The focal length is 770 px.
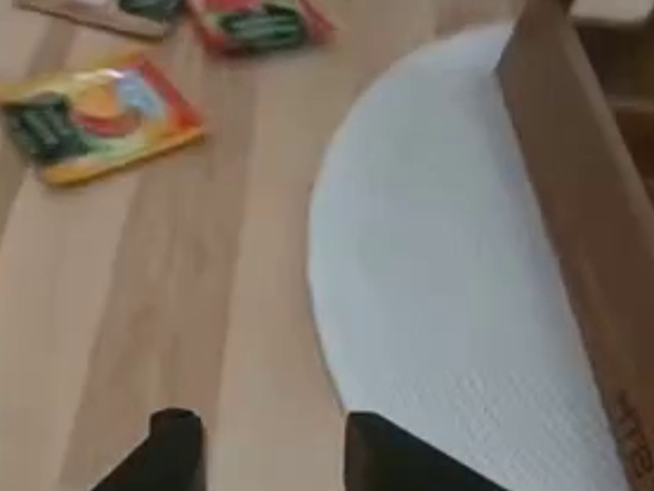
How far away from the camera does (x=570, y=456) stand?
27.6cm

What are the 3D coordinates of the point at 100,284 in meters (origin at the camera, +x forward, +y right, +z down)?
(0.273, -0.084, 0.014)

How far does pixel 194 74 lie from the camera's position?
360mm

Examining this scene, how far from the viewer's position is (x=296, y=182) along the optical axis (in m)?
0.330

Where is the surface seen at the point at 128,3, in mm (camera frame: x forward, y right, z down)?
(380, -99, -120)

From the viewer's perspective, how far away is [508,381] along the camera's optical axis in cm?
29.0

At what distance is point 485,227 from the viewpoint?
336mm

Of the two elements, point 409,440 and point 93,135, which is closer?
point 409,440

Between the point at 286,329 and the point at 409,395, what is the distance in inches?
1.95

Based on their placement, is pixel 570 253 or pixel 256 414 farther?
pixel 570 253

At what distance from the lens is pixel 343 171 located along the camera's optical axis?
0.339m

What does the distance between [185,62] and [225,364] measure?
0.540ft

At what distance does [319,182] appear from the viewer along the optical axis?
1.088 ft

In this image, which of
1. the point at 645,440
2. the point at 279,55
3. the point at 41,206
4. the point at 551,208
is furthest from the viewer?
the point at 279,55

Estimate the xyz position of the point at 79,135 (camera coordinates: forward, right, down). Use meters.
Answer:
(0.315, -0.105, -0.047)

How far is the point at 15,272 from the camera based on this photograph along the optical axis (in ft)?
0.878

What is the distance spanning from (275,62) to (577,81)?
13.4cm

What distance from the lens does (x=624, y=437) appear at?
0.915 ft

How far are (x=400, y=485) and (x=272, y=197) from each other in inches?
9.66

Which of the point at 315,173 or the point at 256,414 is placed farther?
the point at 315,173

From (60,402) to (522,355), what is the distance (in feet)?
0.559

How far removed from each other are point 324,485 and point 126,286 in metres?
0.101

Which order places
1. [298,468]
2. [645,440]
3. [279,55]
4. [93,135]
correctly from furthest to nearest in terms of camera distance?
1. [279,55]
2. [93,135]
3. [645,440]
4. [298,468]
